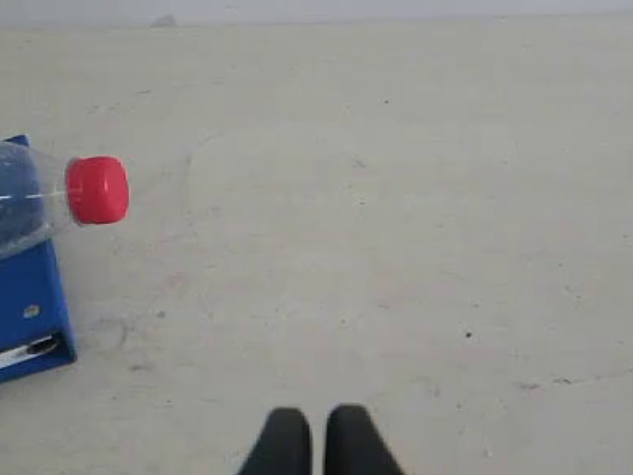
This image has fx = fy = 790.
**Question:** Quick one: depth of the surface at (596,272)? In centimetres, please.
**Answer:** 38.5

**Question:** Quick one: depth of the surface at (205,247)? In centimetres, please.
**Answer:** 42.7

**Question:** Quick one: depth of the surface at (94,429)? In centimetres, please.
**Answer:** 33.5

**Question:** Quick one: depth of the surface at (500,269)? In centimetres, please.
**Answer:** 39.2

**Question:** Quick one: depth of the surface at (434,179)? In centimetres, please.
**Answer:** 46.0

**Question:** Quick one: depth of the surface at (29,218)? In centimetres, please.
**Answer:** 37.5

